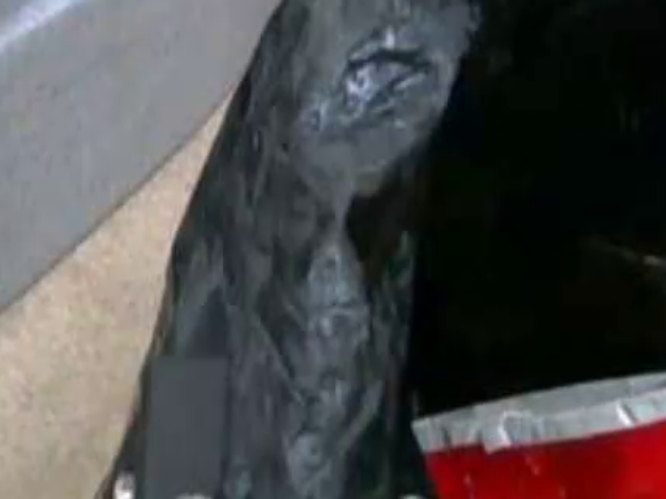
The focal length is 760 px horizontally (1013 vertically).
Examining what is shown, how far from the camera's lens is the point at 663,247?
248 mm

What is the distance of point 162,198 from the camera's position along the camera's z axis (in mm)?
669

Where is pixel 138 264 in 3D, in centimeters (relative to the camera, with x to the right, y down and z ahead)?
(-16.2, 0.8, 62.2)

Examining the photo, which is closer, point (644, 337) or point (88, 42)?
point (644, 337)

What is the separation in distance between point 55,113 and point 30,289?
0.12 meters

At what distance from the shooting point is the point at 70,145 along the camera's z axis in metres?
0.56

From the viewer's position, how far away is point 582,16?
0.21 meters

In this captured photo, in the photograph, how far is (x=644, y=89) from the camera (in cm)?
22.6

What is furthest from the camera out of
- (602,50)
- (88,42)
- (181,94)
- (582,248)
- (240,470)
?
(181,94)

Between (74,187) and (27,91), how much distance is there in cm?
9.8

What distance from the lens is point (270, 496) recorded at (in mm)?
92

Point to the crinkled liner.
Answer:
[311, 297]

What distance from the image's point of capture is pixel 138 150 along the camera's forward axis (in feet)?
2.10

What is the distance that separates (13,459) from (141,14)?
26.5cm

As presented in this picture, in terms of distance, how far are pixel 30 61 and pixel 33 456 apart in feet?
0.67

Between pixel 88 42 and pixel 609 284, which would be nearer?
pixel 609 284

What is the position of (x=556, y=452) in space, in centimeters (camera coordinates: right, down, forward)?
(6.4, 4.5, 23.7)

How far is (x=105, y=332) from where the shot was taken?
0.58m
